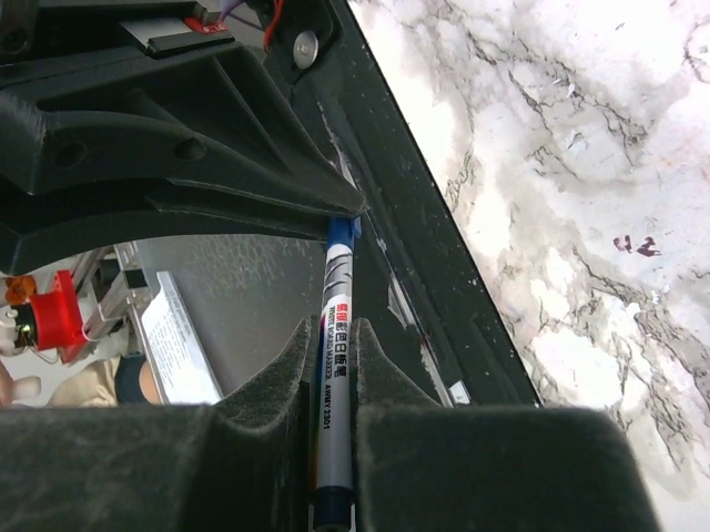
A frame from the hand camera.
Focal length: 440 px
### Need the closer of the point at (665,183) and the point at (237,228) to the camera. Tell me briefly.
Looks like the point at (237,228).

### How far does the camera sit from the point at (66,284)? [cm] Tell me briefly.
Somewhere near 82.7cm.

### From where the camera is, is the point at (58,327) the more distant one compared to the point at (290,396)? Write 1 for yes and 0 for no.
1

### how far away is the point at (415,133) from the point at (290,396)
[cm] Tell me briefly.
They're about 26.1cm apart.

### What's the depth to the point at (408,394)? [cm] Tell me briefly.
8.4cm or so.

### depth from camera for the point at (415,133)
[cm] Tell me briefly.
Depth: 30.8cm.

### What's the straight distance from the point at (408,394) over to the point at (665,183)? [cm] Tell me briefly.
About 20.5cm, straight-line.

